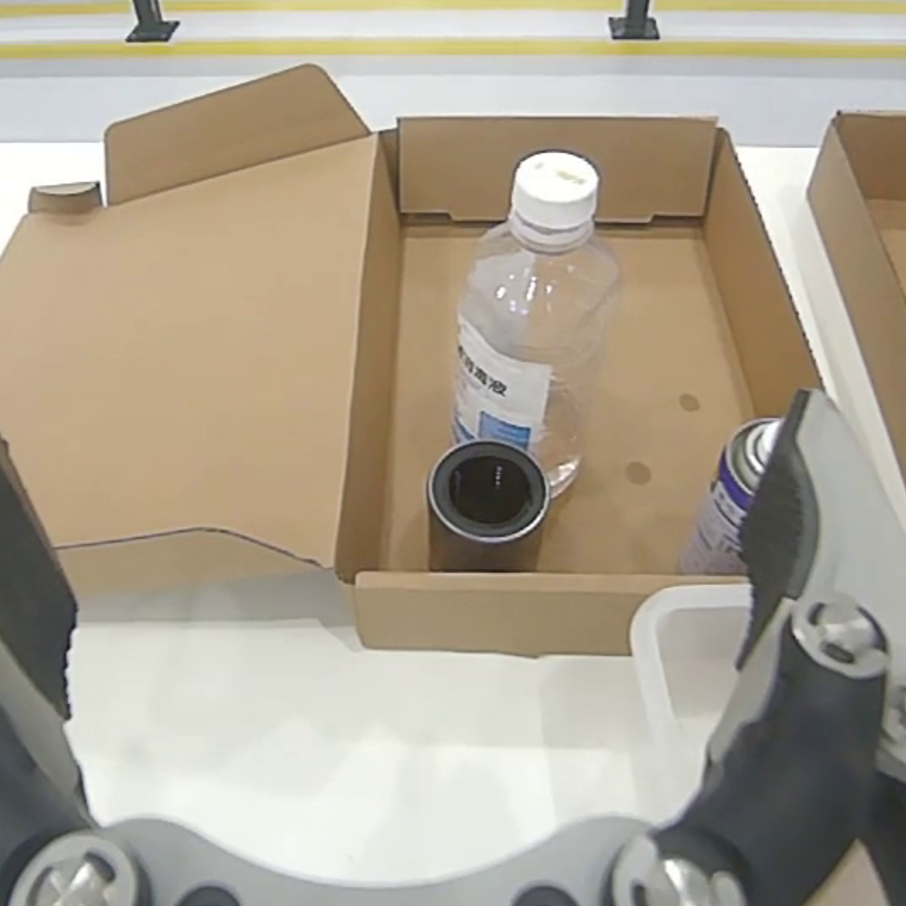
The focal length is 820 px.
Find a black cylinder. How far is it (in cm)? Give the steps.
Pixel: (485, 503)
Edges: (488, 441), (488, 571)
Size in the image = 571 − 441 = 130 px
Actual size ≈ 5.5 cm
Distance = focal length × actual size / size in the image = 820 × 5.5 / 130 = 34.7 cm
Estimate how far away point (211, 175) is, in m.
0.556
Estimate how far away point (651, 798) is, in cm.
32.1
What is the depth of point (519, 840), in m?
0.314
